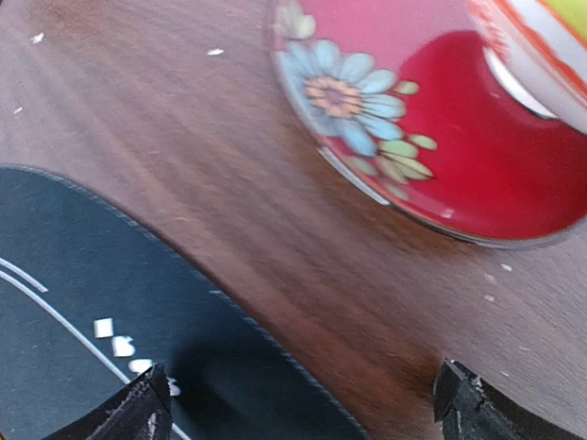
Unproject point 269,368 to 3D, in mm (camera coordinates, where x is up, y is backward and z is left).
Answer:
(-48, -97, 8)

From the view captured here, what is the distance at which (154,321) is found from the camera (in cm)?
10.1

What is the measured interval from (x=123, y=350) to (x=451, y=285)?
0.120 metres

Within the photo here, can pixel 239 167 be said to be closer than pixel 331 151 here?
No

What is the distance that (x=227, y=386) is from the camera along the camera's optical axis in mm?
96

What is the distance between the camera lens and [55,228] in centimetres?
11.0

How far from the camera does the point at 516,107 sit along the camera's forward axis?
3.99 inches

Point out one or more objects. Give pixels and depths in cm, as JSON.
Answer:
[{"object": "red flowered saucer", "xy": [409, 106], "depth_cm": 10.3}]

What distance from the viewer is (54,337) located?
10.2 centimetres

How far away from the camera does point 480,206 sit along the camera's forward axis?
0.088 metres

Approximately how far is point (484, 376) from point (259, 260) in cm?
9.2

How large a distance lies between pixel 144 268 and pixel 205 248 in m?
0.024

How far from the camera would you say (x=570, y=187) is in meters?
0.085

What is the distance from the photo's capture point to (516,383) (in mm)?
91

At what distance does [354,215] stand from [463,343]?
0.060 metres

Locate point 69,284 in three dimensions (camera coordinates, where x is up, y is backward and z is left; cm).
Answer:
(-2.6, -10.5, 9.0)
